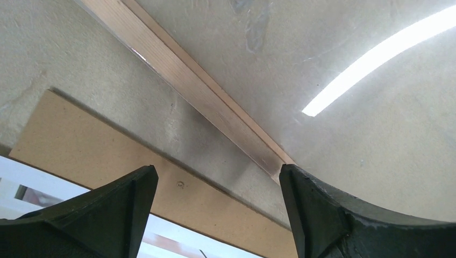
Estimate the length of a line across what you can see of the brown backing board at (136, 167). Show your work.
Actual size: about 20.3 cm
Edges: (28, 123), (283, 227)
Size in pixels = sqrt((283 - 28)^2 + (227 - 123)^2) = 275 px
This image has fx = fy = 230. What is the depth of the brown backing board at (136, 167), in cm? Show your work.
Distance = focal length * actual size / size in pixels = 230 * 20.3 / 275 = 17.0 cm
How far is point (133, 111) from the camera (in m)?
0.157
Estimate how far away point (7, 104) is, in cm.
14.7
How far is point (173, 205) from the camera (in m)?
0.179
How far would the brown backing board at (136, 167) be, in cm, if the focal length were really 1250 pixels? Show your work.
Distance = focal length * actual size / size in pixels = 1250 * 20.3 / 275 = 92.3 cm
